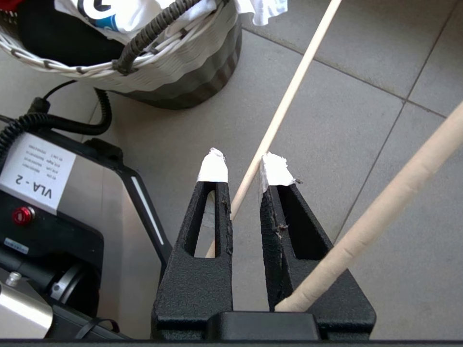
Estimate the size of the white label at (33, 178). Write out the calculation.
Physical size ≈ 9.6 cm
Endpoints: (24, 200), (50, 142)
Size in the image = sqrt((50 - 24)^2 + (200 - 142)^2) = 64 px
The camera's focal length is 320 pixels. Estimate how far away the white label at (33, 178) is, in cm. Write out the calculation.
Depth = focal length * physical size / size in the image = 320 * 9.6 / 64 = 48.0 cm
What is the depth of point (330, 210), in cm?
66.4
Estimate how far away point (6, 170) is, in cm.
46.6
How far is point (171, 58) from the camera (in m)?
0.352
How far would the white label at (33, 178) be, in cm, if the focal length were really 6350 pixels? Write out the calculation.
Depth = focal length * physical size / size in the image = 6350 * 9.6 / 64 = 952.5 cm
